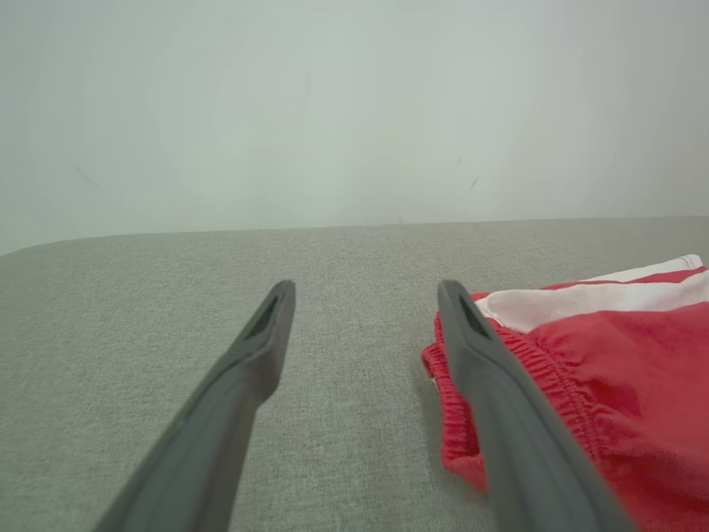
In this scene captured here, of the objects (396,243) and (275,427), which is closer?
(275,427)

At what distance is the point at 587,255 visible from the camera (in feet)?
1.087

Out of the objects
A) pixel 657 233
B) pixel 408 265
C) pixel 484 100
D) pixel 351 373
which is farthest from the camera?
pixel 484 100

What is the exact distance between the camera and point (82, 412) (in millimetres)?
185

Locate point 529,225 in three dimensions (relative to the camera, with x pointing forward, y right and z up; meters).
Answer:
(0.404, 0.199, 0.046)

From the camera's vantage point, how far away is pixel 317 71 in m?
0.454

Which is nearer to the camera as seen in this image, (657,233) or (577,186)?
(657,233)

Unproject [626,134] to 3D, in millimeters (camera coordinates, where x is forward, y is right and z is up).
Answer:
(548, 432, 210)

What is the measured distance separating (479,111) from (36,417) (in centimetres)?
55.7

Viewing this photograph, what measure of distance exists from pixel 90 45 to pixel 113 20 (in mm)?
42

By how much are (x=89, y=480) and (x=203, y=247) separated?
220mm

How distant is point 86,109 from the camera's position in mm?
444

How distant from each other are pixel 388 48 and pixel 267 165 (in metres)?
0.223

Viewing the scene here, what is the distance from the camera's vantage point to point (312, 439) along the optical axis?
0.568 feet

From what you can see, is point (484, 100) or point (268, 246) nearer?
point (268, 246)

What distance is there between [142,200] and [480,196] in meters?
0.506

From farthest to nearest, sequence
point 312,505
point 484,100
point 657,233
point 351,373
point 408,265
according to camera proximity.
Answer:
point 484,100 > point 657,233 > point 408,265 > point 351,373 > point 312,505

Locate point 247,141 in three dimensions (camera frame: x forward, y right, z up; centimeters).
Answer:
(48.5, -14.6, 16.9)

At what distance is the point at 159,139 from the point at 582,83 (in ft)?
1.963

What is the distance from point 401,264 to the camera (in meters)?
0.309

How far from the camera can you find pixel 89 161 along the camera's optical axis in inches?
18.63

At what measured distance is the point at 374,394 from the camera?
0.194 meters

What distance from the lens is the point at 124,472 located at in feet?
0.526
